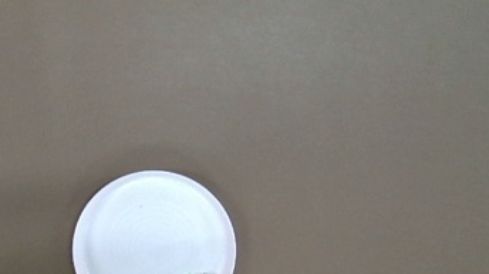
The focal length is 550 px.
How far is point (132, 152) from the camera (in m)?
0.626
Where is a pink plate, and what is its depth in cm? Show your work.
Position in the image: (138, 229)
Edge pixels: (73, 250), (235, 250)
Size in the image = 235 - 73 = 162 px
Physical size: about 18.5 cm
Distance = focal length * physical size / size in the image = 550 * 18.5 / 162 = 62.8 cm
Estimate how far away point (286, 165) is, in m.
0.627
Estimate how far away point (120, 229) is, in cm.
63.2
